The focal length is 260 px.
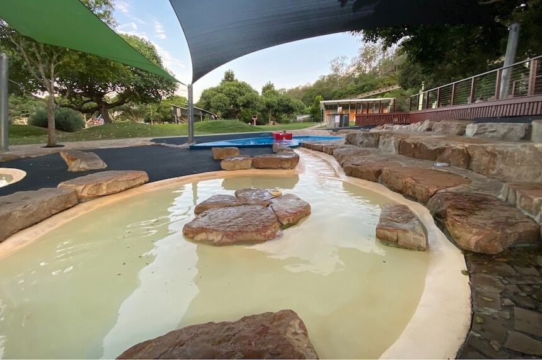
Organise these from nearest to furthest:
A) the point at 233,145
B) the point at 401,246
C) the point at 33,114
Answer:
the point at 401,246 < the point at 233,145 < the point at 33,114

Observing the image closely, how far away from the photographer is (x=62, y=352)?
1222 mm

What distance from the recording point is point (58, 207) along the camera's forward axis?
2.77 m

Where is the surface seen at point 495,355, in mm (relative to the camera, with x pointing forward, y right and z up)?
(1024, 870, -684)

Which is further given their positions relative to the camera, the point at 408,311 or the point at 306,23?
the point at 306,23

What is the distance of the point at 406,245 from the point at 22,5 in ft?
18.7

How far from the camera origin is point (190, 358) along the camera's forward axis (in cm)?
99

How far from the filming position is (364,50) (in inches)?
1542

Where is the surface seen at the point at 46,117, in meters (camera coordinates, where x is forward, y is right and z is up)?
(14.20, -12.09, 3.37)

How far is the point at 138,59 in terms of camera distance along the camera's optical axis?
5.97m

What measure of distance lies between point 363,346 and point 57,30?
20.7ft

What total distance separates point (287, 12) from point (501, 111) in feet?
17.0

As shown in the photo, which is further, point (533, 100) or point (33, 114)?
point (33, 114)

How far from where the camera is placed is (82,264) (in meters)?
1.97

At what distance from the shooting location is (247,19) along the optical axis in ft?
16.6

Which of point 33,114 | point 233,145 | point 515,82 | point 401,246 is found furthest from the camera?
point 33,114

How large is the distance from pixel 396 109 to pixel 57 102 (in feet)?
55.3

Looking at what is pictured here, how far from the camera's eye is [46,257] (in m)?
2.07

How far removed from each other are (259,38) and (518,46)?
9.14 meters

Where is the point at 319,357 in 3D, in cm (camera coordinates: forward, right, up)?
(116, 21, -78)

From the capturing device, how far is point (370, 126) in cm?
1633

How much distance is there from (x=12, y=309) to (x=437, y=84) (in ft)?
60.2

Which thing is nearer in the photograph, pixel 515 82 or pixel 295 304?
pixel 295 304
